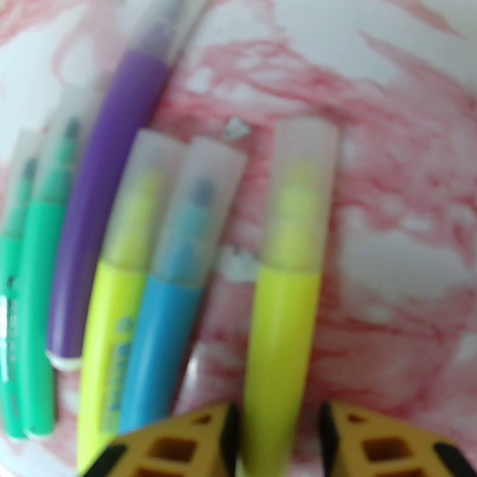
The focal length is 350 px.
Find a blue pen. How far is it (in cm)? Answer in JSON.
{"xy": [158, 320], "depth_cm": 8.2}
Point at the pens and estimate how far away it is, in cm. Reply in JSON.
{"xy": [140, 331], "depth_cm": 8.3}
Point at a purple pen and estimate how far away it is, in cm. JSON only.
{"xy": [99, 207], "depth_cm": 8.2}
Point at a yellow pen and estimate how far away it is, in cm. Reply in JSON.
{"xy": [285, 320], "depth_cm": 7.7}
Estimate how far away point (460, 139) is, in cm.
8.2
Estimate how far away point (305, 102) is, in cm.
8.6
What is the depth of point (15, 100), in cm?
9.5
